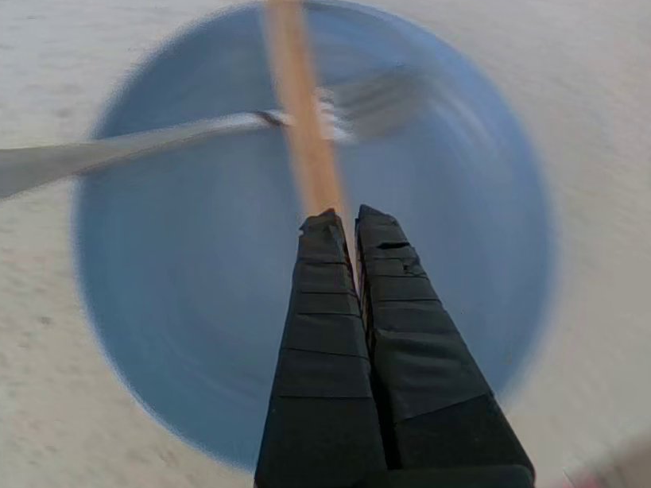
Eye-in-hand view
Is the surface at (141,446) nearer the camera than the surface at (641,350), or is it the reverse? The surface at (141,446)
Is the surface at (448,12) nearer the camera than the surface at (169,309), or is it the reverse? The surface at (169,309)
How far is it from the surface at (448,12) over to the surface at (155,216)? (in millimetres) 178mm
How far away does the surface at (155,216) sit from the point where this was shot? (in millimetres) 212mm
Distance of the surface at (476,211) from the lens? (in millimetres) 234mm
Along the viewing direction, how far away is the surface at (255,78)? (in millimetres) 228mm
